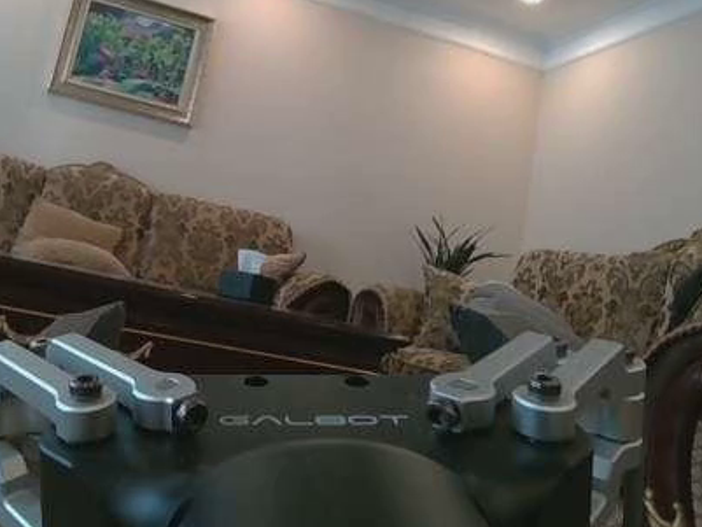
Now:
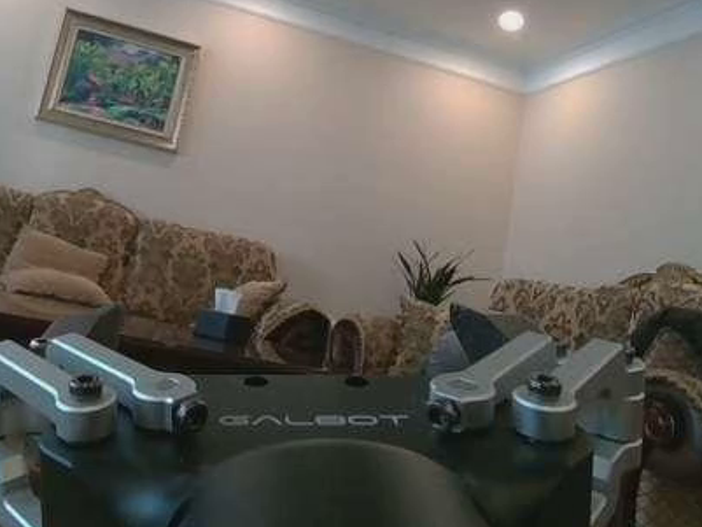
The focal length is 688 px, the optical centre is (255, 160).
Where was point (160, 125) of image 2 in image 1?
[174, 98]
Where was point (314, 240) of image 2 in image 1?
[330, 217]
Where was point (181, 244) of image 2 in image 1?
[196, 218]
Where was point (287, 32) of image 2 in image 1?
[304, 5]
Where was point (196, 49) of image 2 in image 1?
[211, 22]
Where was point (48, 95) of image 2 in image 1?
[60, 68]
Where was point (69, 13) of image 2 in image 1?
out of view
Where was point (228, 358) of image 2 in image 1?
[257, 311]
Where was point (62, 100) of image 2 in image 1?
[74, 73]
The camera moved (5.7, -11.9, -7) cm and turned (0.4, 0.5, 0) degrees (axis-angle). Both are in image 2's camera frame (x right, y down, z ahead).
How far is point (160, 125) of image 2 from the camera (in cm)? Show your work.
Match in image 1: (174, 98)
Lens distortion: small
Without the rotation = (174, 98) rotated by (-0.4, -0.5, 0) degrees = (168, 103)
Parallax in y = 103 - 125 = -22 px
Pixels from centre = 103 - 160 = -57 px
Depth = (focal length · move down - pixels from centre · move ahead) / parallax = (688 · (-11.9) - (-57) · (-7)) / (-22) = (-8187.2 - 399) / (-22) = -8586.2 / (-22) = 390.3 cm
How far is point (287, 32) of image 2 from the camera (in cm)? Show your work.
Match in image 1: (304, 5)
Lens distortion: small
Without the rotation = (304, 5) rotated by (-0.4, -0.5, 0) degrees = (298, 10)
Parallax in y = 10 - 32 = -22 px
Pixels from centre = 10 - 160 = -150 px
Depth = (focal length · move down - pixels from centre · move ahead) / parallax = (688 · (-11.9) - (-150) · (-7)) / (-22) = (-8187.2 - 1050) / (-22) = -9237.2 / (-22) = 419.9 cm
